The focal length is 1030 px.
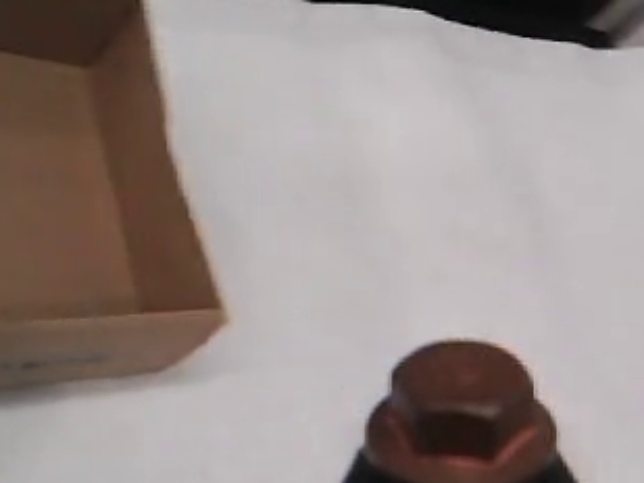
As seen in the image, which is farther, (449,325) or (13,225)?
(449,325)

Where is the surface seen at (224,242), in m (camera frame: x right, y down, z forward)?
(-0.042, 0.000, 0.456)

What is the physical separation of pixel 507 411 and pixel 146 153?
32.8 centimetres

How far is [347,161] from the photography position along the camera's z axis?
526 mm

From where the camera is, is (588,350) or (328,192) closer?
(328,192)

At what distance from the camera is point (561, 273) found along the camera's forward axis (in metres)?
0.589

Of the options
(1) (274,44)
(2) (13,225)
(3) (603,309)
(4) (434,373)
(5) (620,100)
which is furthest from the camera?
(5) (620,100)

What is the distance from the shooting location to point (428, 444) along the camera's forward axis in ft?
0.331

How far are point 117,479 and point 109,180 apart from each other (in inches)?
4.84

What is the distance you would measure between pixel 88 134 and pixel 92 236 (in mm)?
48

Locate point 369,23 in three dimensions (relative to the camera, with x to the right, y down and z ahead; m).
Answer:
(0.027, -0.124, 0.588)

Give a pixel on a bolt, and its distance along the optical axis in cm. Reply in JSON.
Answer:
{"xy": [463, 411], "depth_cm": 9.9}

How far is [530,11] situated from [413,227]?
277 mm

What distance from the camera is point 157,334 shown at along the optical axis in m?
0.365

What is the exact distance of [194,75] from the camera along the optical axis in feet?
1.610

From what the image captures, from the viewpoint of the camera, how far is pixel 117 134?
43.0 centimetres

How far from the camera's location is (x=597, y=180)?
66.0cm

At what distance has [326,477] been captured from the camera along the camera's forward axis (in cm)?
43.0
